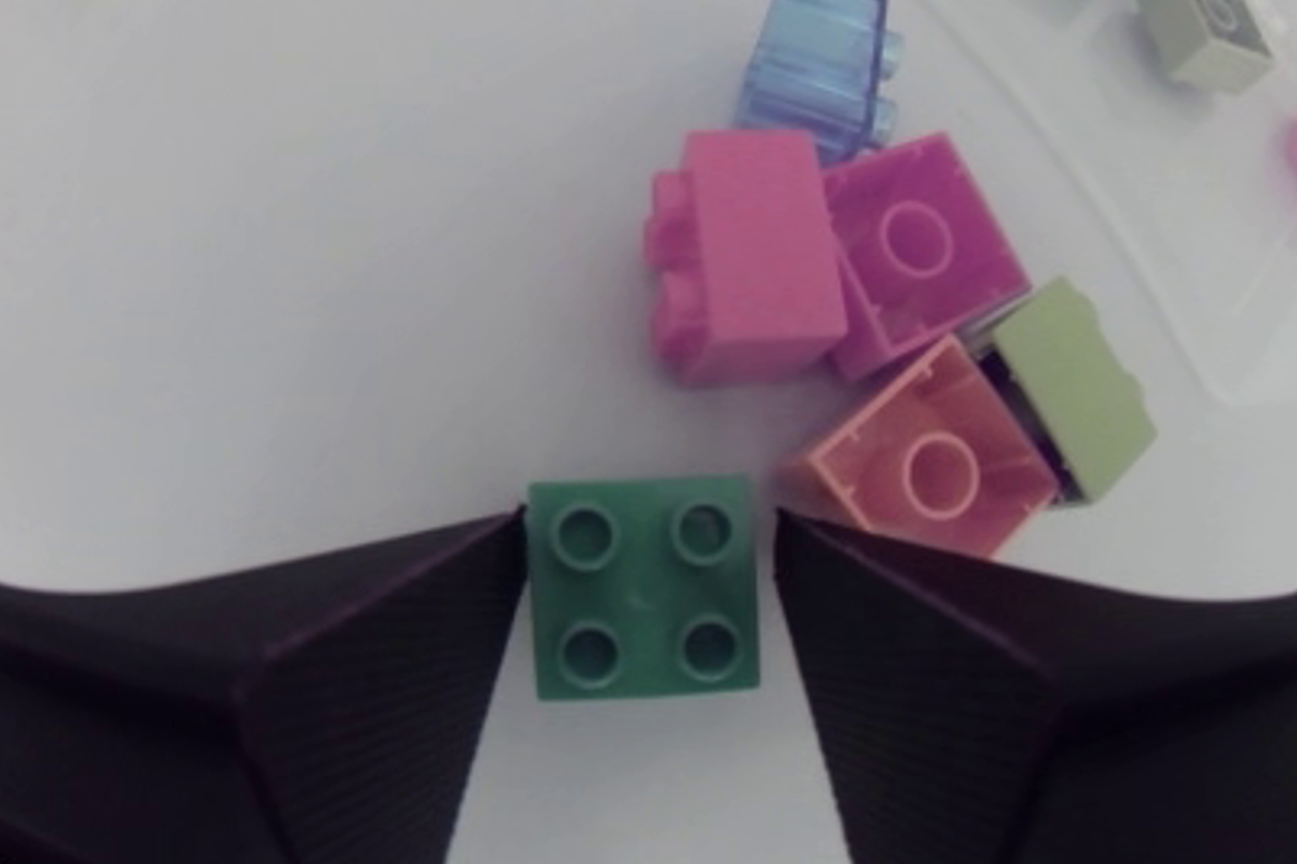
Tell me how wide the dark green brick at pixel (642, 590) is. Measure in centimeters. 3.1
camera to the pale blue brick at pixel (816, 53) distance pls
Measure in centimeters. 11.3
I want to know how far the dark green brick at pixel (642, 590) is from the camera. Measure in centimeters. 9.6
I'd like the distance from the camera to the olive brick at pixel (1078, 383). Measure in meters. 0.100
